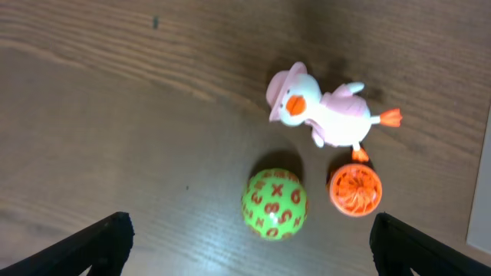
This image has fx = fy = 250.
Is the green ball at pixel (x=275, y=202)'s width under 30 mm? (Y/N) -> N
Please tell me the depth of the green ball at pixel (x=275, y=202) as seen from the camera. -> The depth is 213 mm.
